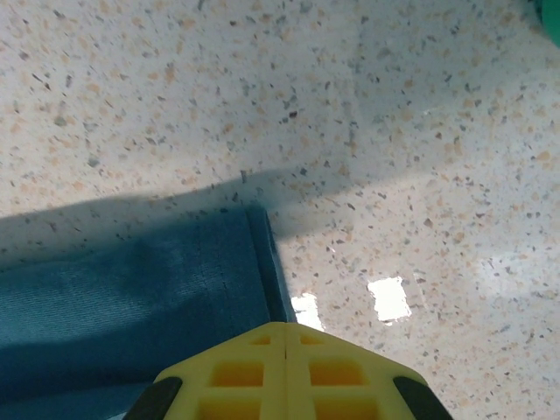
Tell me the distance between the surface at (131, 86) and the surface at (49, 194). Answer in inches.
2.1
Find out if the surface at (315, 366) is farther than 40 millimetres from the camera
Yes.
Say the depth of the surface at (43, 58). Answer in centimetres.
11.4
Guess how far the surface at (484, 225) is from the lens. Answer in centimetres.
13.0
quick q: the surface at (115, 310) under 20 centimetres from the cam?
Yes.
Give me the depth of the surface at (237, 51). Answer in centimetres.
11.3
